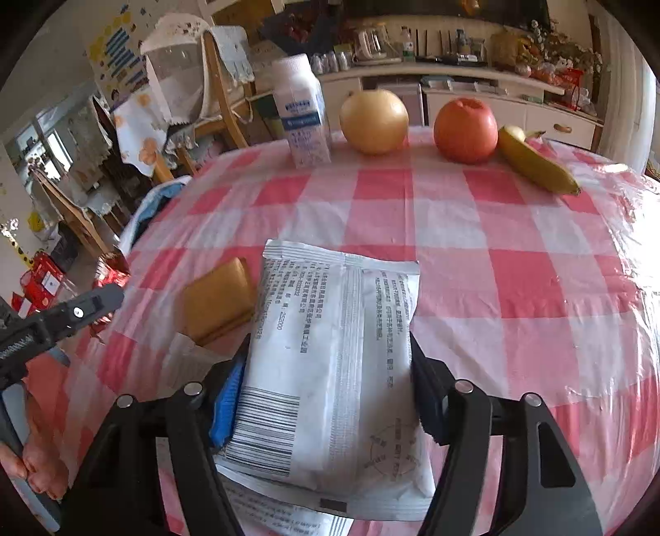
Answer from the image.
how far away is the surface at (208, 218) from the checked tablecloth at (515, 280)
[inches]
12.0
Tell me which of the surface at (507, 271) and the surface at (334, 464) is more distant from the lens.
surface at (507, 271)
What is the Euclidean distance between the red packet at (113, 270) and the surface at (498, 375)? [inches]
9.6
